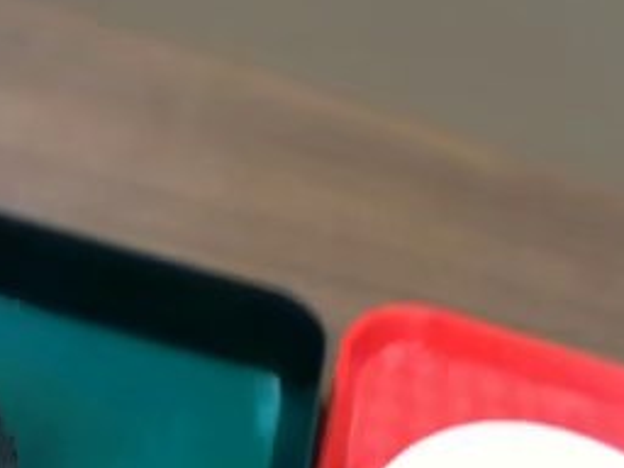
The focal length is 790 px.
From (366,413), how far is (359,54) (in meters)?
0.328

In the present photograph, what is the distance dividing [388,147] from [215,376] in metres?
0.274

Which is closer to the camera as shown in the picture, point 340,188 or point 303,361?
point 303,361

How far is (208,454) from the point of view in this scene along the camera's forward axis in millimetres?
313

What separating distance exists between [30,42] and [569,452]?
0.433 metres

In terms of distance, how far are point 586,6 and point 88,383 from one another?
0.432m

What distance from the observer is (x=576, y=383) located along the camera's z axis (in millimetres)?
397

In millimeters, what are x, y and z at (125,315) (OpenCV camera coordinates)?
(-77, 34, 353)

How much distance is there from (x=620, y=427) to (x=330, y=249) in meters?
0.178

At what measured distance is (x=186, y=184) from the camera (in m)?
0.463

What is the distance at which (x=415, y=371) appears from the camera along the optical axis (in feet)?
1.250

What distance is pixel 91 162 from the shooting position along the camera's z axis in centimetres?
45.6

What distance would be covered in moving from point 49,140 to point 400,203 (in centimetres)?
21.3

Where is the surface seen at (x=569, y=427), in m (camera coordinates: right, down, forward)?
(0.124, 0.093, 0.377)

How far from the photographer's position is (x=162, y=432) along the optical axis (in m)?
0.316

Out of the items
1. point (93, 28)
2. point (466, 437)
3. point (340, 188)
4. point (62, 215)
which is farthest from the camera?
point (93, 28)

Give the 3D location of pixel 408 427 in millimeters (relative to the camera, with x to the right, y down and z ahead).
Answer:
(43, 84, 351)

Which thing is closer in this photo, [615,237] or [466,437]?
[466,437]

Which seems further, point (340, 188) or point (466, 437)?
point (340, 188)

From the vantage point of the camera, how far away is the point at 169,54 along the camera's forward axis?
59.6cm

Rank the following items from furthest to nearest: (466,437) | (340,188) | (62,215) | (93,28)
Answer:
1. (93,28)
2. (340,188)
3. (62,215)
4. (466,437)

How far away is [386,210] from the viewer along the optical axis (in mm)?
500

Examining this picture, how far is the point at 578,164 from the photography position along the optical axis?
0.627 metres
